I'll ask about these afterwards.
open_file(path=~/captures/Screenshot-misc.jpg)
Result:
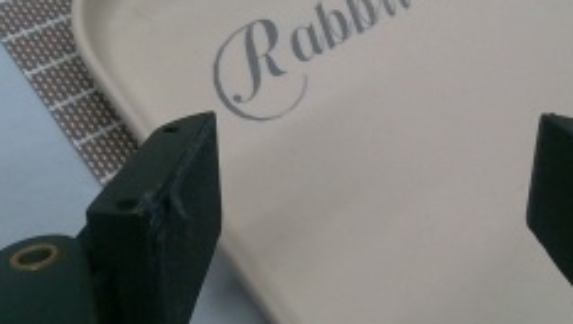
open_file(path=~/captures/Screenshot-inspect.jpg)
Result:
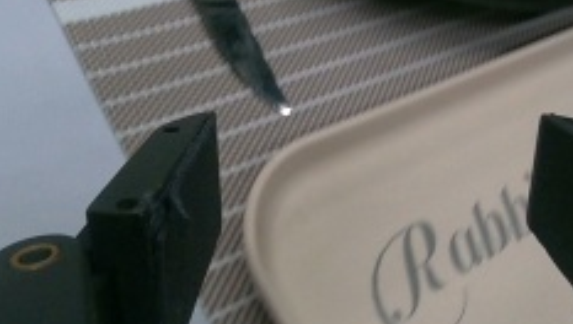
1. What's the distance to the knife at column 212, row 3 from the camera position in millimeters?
206 millimetres
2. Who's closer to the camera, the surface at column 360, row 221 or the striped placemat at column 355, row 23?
the surface at column 360, row 221
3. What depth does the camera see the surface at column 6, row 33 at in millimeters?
185 millimetres
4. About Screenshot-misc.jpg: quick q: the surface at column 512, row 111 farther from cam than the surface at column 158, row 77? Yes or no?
yes
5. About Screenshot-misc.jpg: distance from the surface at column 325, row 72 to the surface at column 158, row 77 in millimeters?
53 millimetres
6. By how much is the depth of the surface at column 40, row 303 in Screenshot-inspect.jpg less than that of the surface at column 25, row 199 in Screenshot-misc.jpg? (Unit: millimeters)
77 millimetres
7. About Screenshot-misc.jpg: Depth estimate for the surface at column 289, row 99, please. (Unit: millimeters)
167 millimetres
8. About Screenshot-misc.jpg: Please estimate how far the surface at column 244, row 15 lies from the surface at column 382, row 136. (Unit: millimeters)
60 millimetres
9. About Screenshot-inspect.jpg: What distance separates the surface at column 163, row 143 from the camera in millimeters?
93 millimetres
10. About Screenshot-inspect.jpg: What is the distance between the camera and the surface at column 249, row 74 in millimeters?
191 millimetres
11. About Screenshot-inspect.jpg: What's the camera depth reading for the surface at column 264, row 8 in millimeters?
211 millimetres
